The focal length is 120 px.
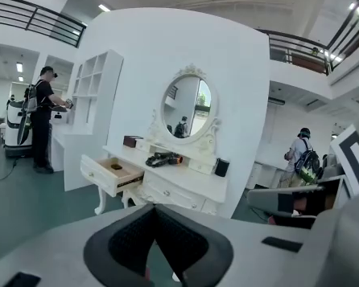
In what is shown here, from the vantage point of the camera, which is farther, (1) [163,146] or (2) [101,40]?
(2) [101,40]

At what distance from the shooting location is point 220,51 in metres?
0.93

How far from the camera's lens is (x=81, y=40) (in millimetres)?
1999

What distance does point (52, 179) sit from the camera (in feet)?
3.55

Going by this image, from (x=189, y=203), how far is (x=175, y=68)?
114.2cm

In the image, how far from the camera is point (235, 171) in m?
0.93

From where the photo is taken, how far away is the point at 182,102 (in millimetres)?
1071

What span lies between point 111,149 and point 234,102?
3.430 ft

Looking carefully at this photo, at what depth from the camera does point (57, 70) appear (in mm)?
2016

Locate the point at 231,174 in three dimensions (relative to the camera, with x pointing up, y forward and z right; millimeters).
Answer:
(-234, 937, 410)

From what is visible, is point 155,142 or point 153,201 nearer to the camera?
point 153,201

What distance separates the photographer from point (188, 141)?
3.317 ft

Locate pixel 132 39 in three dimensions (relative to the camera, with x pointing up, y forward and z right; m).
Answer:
(1.460, 1.302, -0.577)

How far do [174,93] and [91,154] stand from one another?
1.25 m

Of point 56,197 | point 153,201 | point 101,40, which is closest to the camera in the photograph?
point 153,201

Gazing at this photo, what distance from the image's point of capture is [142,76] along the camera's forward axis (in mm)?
1232

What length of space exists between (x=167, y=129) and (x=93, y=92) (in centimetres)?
116.7
